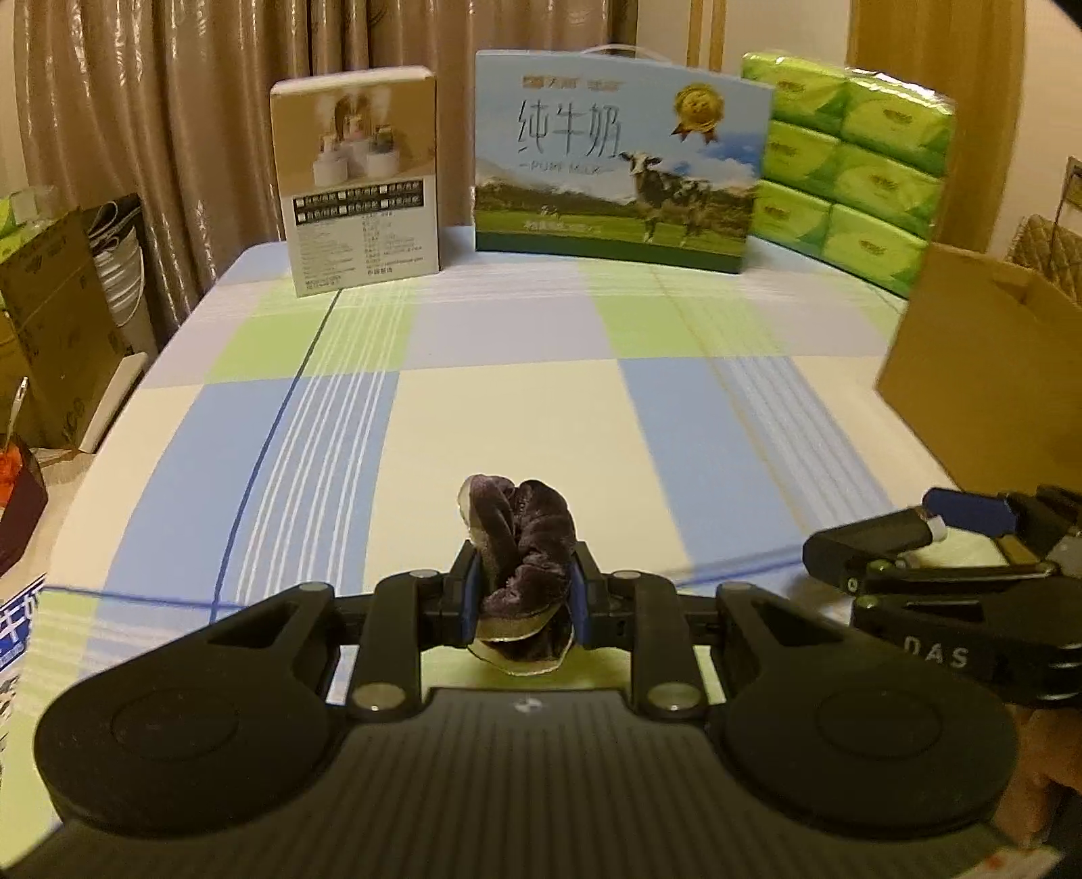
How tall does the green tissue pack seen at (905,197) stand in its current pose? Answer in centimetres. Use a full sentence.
The green tissue pack seen at (905,197) stands 15.1 centimeters high.
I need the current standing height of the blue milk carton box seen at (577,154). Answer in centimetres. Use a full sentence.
As it sits, the blue milk carton box seen at (577,154) is 18.9 centimeters tall.
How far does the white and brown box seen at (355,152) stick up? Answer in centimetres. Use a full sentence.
The white and brown box seen at (355,152) rises 17.8 centimeters from the work surface.
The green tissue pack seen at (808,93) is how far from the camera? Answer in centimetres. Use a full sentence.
In camera coordinates, the green tissue pack seen at (808,93) has a depth of 41.1 centimeters.
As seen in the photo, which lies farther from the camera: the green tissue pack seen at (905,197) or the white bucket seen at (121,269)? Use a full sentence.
Of the two, the green tissue pack seen at (905,197) and the white bucket seen at (121,269), the farther is the white bucket.
